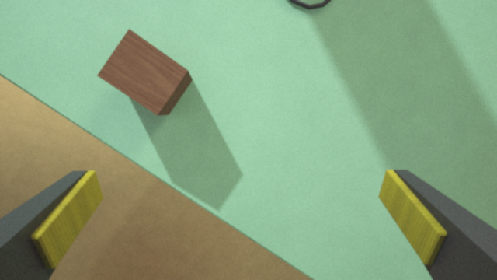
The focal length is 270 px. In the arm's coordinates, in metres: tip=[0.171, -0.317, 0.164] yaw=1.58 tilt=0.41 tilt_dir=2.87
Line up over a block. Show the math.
Block: at (146, 74)
Where the gripper would land: (221, 140)
Error right in the picture: about -0.051 m
Error up in the picture: about 0.048 m
Picture right, in the arm's axes = (cos(yaw), sin(yaw)) = (cos(1.58), sin(1.58)) = (-0.009, 1.000)
Picture up, in the arm's axes = (-sin(yaw), cos(yaw)) = (-1.000, -0.009)
Move = error right * picture right + error up * picture up = -0.051 * (-0.009, 1.000) + 0.048 * (-1.000, -0.009) = (-0.048, -0.051) m
Goal = tip + move = (0.171, -0.317) + (-0.048, -0.051) = (0.123, -0.368) m
Distance to move = sqrt((-0.048)^2 + (-0.051)^2) = 0.070 m
Already lined up (within 0.02 m)? 0.070 >= 0.02, so no
